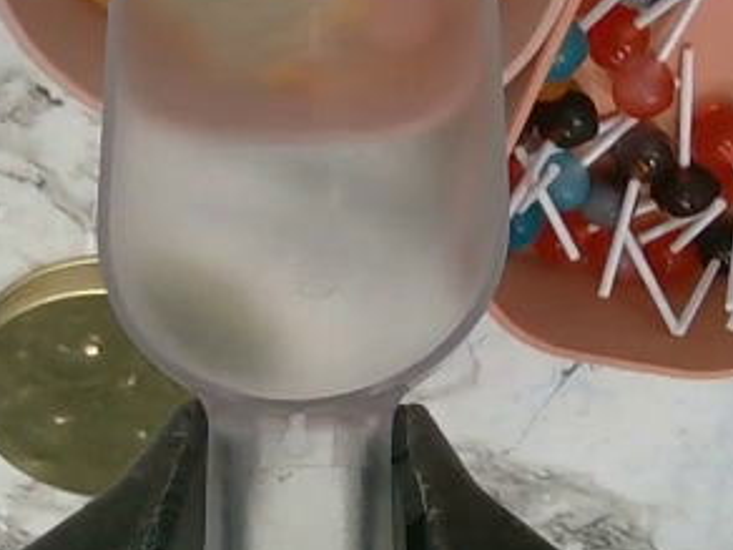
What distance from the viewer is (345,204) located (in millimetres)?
128

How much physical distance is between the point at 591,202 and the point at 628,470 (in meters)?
0.127

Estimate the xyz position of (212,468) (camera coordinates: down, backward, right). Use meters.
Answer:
(0.023, -0.116, -0.018)

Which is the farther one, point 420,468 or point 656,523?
point 656,523

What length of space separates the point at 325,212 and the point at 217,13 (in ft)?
0.096

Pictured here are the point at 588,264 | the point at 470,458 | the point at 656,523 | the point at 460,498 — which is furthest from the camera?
the point at 656,523

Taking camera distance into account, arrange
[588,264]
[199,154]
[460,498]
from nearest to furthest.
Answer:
[460,498]
[199,154]
[588,264]

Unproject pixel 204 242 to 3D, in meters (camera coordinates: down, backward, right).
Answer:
(-0.004, -0.127, -0.021)

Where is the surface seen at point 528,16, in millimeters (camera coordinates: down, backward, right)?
(-47, -180, 29)

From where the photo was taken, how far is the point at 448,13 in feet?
0.437

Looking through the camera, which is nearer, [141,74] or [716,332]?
[141,74]

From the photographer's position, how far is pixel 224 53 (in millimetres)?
127

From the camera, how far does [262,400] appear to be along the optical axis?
0.412 feet

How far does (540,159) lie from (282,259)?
114 millimetres

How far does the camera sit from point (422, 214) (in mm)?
130

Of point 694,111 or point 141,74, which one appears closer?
point 141,74

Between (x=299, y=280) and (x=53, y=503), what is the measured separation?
0.221 m

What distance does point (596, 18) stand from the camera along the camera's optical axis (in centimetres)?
20.5

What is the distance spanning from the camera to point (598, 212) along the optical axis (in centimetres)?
23.8

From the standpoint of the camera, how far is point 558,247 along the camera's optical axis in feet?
0.792

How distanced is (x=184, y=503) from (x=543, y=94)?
0.144 m

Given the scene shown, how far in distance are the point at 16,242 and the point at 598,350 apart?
0.147 m

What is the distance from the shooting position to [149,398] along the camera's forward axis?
0.891 ft
